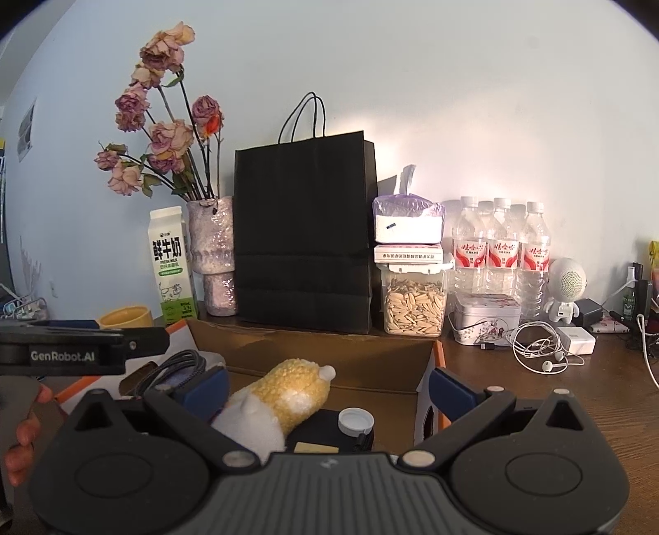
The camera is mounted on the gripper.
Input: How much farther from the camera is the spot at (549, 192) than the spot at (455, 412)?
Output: 33.8 centimeters
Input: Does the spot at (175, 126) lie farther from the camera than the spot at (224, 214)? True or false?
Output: false
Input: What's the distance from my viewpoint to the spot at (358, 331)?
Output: 51.0 centimeters
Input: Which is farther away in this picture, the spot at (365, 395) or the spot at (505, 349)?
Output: the spot at (505, 349)
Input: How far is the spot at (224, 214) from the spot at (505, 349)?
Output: 54.0 centimeters
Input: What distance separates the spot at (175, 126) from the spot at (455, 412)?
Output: 55.9 centimeters
